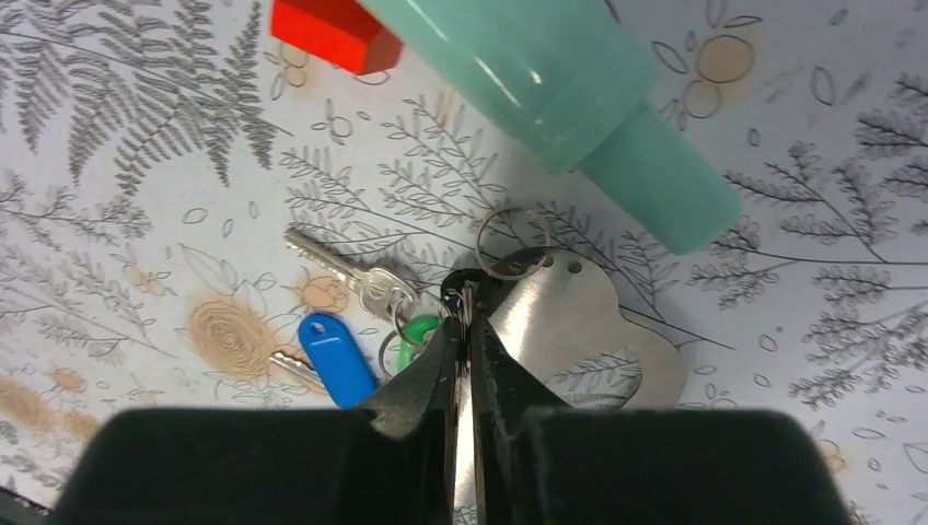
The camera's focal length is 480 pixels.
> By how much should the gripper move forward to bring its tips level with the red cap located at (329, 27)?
3 cm
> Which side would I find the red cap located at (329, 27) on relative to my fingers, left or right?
left
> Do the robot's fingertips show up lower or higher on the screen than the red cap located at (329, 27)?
lower
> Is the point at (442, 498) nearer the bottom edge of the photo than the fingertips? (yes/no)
yes
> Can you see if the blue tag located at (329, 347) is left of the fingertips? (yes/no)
yes
